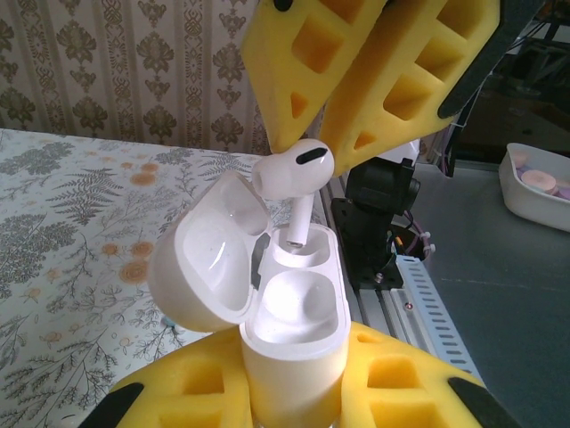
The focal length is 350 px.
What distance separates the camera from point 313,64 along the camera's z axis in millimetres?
90

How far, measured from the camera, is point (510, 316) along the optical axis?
450mm

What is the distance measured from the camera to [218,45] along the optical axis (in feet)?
2.118

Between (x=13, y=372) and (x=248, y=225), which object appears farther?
(x=13, y=372)

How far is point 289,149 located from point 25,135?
0.755 metres

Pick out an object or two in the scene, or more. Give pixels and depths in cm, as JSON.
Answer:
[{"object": "charging case", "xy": [294, 330], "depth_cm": 6.7}, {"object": "earbud", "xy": [290, 170], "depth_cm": 9.1}]

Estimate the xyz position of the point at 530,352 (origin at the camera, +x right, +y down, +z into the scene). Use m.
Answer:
(0.288, 0.164, 0.408)

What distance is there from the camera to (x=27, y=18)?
1.995 ft

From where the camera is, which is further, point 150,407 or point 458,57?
point 458,57

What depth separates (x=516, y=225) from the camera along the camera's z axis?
64.2 centimetres

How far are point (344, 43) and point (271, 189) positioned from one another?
0.040 meters

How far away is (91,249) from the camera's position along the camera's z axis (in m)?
0.438

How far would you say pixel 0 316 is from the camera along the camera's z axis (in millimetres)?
346

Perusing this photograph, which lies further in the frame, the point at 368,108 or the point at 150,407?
the point at 368,108

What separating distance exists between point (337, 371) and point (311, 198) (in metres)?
0.050

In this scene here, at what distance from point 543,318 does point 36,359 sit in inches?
23.19

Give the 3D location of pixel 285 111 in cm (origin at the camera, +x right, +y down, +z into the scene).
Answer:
(-0.1, -2.6, 8.8)

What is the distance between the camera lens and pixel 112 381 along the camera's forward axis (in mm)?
311
